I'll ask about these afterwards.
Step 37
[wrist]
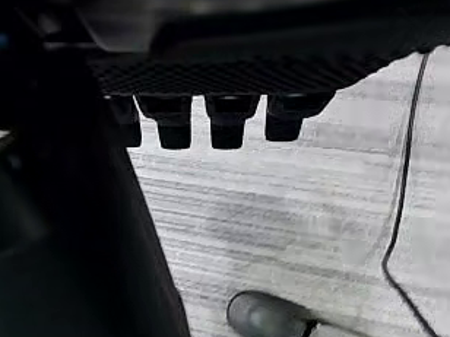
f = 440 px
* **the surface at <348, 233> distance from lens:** 613 millimeters.
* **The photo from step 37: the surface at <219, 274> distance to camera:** 617 millimeters.
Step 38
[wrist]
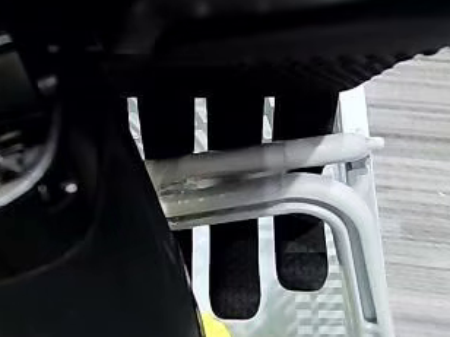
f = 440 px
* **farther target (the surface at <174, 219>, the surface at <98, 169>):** The surface at <174, 219>.
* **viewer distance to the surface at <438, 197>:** 760 millimeters.
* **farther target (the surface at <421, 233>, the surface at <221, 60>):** The surface at <421, 233>.
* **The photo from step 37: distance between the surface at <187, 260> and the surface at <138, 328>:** 575 millimeters.
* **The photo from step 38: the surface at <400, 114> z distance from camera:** 881 millimeters.
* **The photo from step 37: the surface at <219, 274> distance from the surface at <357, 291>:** 189 millimeters.
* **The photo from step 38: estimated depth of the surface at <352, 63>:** 69 millimeters.
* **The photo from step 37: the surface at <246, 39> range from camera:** 65 millimeters.
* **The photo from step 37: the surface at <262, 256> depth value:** 616 millimeters.
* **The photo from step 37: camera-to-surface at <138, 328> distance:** 66 millimeters.
